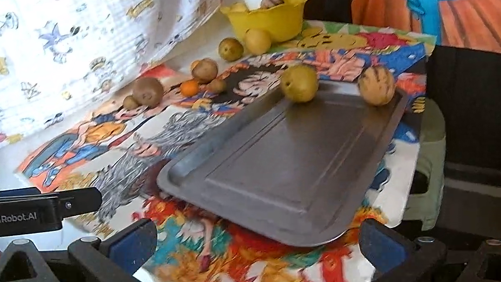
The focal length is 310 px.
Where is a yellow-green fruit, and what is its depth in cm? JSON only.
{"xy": [299, 83], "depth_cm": 41.2}
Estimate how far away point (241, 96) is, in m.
0.50
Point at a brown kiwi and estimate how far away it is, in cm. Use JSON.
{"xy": [147, 90], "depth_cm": 49.3}
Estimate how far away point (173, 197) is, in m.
0.30
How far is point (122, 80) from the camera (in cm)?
52.8
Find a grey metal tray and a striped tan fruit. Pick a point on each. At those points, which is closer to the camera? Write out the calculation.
Grey metal tray: at (296, 159), depth ≈ 33.2 cm
Striped tan fruit: at (376, 86), depth ≈ 36.9 cm
Compare the depths: 33.2 < 36.9
Closer to the camera: grey metal tray
